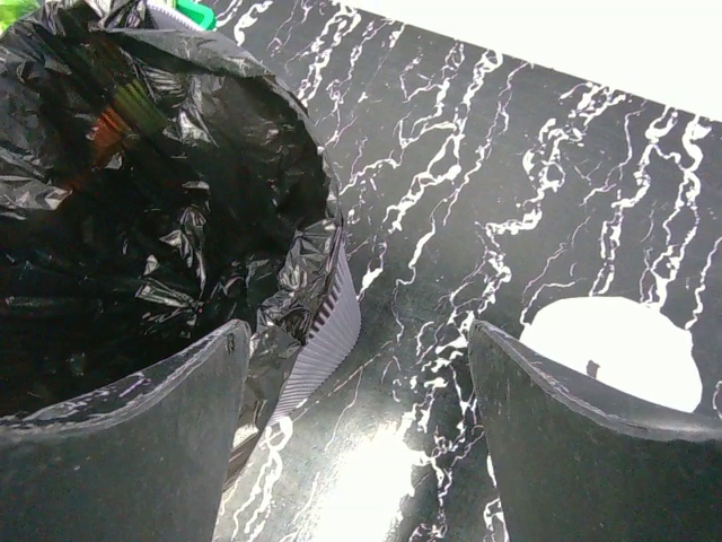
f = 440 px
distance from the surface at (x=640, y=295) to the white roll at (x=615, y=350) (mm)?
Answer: ~145 mm
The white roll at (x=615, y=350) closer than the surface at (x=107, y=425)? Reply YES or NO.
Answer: NO
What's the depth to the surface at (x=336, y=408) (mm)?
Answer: ~470 mm
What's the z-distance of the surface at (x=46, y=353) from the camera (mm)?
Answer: ~322 mm
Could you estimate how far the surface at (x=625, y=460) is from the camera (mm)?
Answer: ~62 mm
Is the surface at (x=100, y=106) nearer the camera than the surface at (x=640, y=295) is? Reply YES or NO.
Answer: YES
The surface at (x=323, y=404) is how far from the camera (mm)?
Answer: ~473 mm
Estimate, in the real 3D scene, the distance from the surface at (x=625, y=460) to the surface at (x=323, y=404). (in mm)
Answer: ~434 mm
